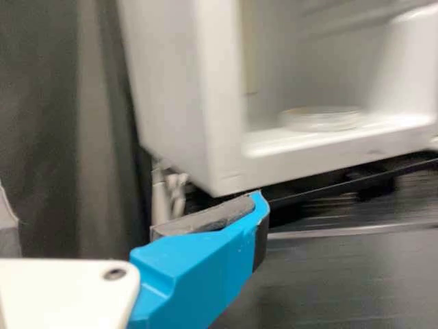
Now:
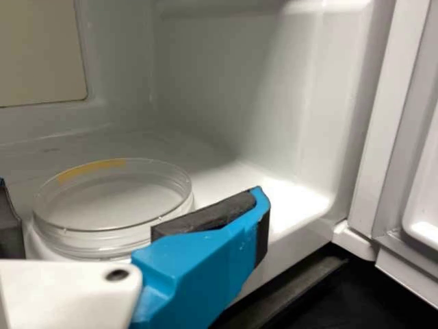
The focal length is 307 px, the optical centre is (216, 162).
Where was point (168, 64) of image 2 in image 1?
[309, 70]
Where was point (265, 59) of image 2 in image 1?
[382, 48]
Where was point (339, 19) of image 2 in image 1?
[423, 20]
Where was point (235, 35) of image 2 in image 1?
[362, 41]
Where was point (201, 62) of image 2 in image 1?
[335, 62]
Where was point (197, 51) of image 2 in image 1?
[333, 57]
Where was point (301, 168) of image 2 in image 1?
[408, 104]
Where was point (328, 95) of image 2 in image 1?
[421, 57]
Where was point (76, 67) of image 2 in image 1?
[254, 75]
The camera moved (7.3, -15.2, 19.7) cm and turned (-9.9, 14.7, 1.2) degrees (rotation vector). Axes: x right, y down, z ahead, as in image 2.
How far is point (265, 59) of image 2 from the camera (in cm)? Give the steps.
Same point in image 1: (382, 48)
Lens distortion: small
With the camera's turn undone = (382, 48) rotated by (9.9, -14.7, -1.2) degrees = (297, -5)
Shift in y = -5 − 59 = -64 px
Pixels from centre = -5 − 162 = -167 px
Depth = (focal length × move down − pixels from centre × move ahead) / shift = (307 × (-15.2) − (-167) × 19.7) / (-64) = (-4666.4 − (-3289.9)) / (-64) = -1376.5 / (-64) = 21.5 cm
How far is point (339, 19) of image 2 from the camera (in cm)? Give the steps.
Same point in image 1: (423, 20)
Lens distortion: small
With the camera's turn undone = (423, 20) rotated by (9.9, -14.7, -1.2) degrees = (333, -30)
Shift in y = -30 − 19 = -49 px
Pixels from centre = -30 − 162 = -192 px
Depth = (focal length × move down − pixels from centre × move ahead) / shift = (307 × (-15.2) − (-192) × 19.7) / (-49) = (-4666.4 − (-3782.4)) / (-49) = -884 / (-49) = 18.0 cm
